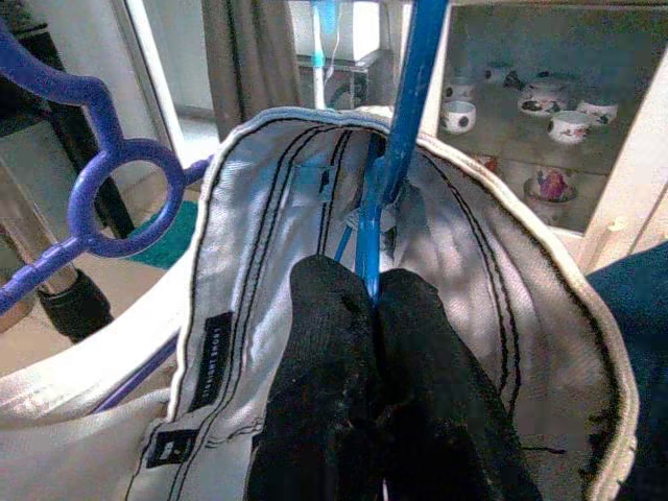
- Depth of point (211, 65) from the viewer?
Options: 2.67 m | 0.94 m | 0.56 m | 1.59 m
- 0.94 m
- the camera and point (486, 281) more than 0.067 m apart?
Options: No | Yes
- Yes
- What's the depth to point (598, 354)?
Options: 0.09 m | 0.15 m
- 0.09 m
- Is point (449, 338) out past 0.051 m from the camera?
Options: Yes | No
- Yes
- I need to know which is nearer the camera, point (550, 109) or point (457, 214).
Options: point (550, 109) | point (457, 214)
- point (457, 214)
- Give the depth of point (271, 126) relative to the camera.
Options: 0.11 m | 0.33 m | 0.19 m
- 0.11 m
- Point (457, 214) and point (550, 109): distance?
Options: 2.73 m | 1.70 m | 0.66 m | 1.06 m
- 0.66 m
